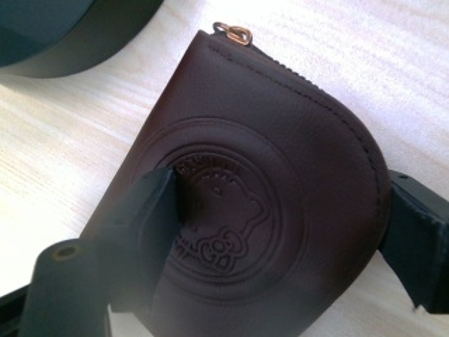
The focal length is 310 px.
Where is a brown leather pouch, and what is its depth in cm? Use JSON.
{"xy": [270, 150], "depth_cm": 8.9}
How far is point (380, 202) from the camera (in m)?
0.076
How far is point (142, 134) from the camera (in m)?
0.108
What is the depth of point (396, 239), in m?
0.081
